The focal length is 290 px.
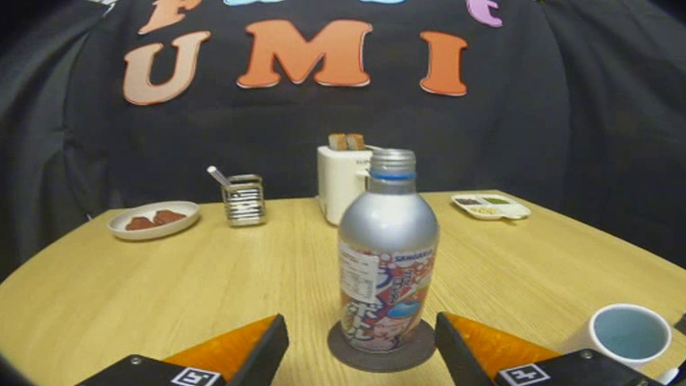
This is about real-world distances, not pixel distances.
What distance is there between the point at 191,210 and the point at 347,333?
0.508m

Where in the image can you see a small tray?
(489,205)

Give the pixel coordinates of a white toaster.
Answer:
(341, 180)

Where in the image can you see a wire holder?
(243, 200)

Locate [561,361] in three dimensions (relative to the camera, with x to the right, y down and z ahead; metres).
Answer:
(0.083, 0.070, 0.068)

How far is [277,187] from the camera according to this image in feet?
2.442

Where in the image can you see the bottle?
(388, 252)

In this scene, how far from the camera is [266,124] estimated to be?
2.284 feet

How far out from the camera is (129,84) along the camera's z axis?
62.5cm

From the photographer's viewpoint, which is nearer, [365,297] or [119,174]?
[365,297]

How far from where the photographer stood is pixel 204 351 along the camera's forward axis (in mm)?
101

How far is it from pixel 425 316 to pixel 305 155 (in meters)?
0.562

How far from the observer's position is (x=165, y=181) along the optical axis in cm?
71.8

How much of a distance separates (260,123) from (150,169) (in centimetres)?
35.9

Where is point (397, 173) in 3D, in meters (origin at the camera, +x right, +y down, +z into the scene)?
(0.034, -0.014, 0.177)

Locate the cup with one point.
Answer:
[627,334]

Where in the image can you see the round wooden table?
(130, 297)

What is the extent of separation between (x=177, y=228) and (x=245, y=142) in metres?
0.314

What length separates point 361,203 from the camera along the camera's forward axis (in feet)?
0.615

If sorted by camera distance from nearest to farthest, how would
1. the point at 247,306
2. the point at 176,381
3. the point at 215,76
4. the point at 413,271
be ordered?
the point at 176,381
the point at 413,271
the point at 247,306
the point at 215,76

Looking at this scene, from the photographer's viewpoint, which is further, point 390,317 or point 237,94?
point 237,94

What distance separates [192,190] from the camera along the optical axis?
2.397ft

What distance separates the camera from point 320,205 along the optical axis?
0.591 meters
